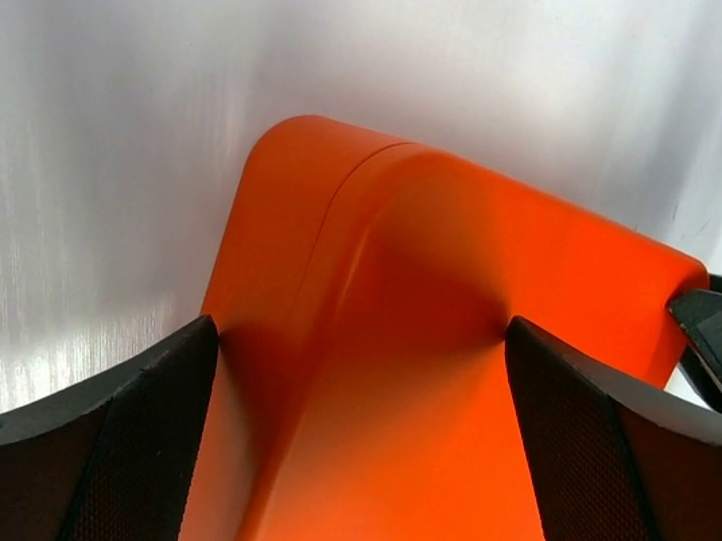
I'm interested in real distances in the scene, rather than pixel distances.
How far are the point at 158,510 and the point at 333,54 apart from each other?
5.06 inches

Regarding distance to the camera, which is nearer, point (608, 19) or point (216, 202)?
point (216, 202)

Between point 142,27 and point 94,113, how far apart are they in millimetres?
24

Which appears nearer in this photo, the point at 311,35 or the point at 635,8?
the point at 311,35

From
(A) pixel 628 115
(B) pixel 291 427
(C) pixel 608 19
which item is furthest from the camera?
(A) pixel 628 115

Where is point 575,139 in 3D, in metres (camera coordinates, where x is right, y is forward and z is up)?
(0.095, 0.232, 0.058)

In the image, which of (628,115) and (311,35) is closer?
(311,35)

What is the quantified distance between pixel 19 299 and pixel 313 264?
0.080m

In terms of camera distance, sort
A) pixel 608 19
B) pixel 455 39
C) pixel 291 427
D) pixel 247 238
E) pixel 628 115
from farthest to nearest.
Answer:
pixel 628 115 > pixel 608 19 > pixel 455 39 > pixel 247 238 > pixel 291 427

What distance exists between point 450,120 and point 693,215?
212 mm

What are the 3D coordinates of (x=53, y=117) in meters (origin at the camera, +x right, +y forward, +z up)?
(-0.073, 0.126, 0.036)

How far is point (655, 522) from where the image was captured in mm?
72

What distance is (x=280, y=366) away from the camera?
0.120m

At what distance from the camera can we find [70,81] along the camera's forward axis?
0.126 meters

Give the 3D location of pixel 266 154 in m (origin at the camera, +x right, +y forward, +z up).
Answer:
(-0.026, 0.148, 0.032)

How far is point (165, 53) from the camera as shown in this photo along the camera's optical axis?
0.441 feet

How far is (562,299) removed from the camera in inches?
6.00

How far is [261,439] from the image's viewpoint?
12.1 cm

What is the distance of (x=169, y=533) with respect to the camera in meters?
0.111

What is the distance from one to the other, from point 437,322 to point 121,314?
90mm

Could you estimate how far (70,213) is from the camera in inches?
5.35

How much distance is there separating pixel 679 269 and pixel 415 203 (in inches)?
5.02

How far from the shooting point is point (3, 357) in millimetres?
140
